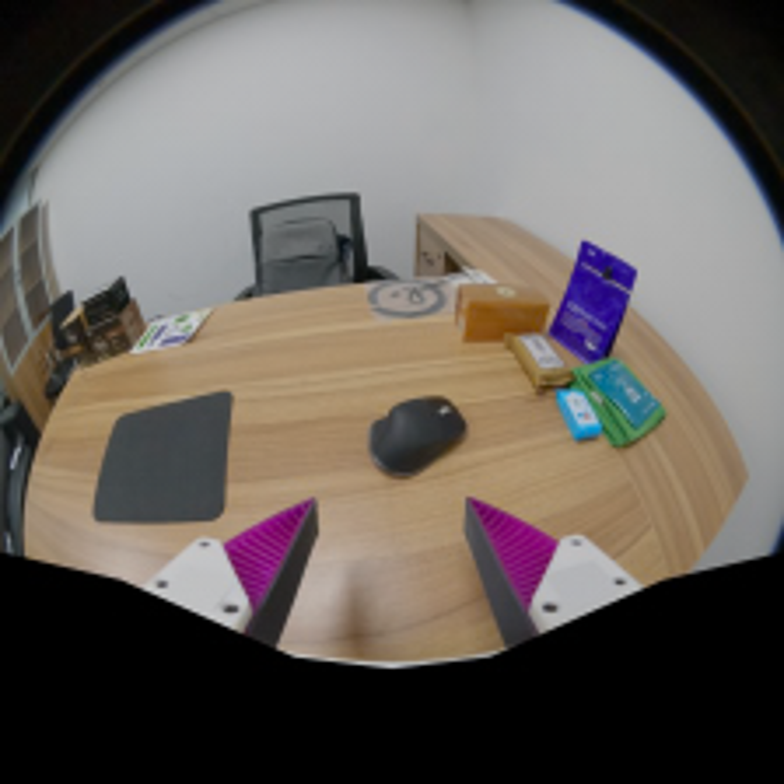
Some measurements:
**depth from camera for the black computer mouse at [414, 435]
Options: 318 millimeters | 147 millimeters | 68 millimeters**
318 millimeters

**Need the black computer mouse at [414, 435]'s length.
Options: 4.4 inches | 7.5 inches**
4.4 inches

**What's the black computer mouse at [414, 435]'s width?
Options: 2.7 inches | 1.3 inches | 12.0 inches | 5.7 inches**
2.7 inches

